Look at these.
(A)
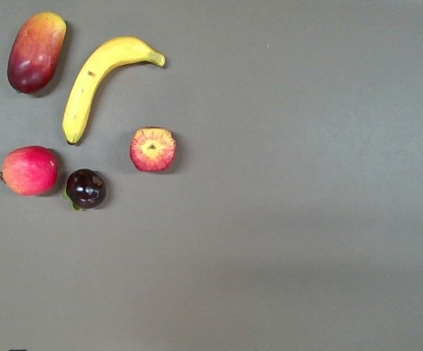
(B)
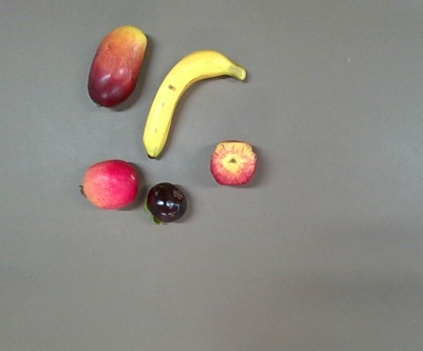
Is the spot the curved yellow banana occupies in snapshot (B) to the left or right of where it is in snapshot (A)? right
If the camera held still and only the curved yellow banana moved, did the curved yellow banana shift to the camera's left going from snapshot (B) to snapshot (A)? yes
